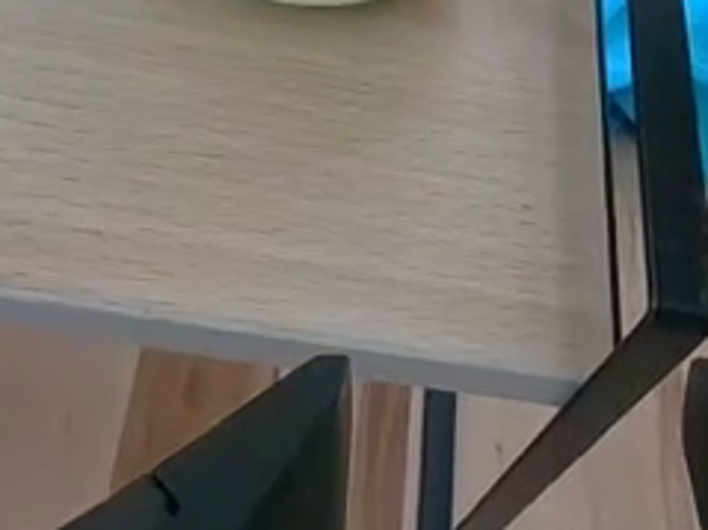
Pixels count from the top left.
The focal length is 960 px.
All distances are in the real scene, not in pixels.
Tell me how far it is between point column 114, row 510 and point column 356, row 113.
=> about 12.6 cm
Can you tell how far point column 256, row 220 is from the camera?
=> about 17.2 cm
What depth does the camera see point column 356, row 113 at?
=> about 18.7 cm
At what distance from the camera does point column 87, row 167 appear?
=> about 17.2 cm
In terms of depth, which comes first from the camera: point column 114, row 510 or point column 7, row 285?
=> point column 114, row 510
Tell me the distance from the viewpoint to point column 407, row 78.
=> about 19.3 cm
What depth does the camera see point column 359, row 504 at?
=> about 29.9 cm
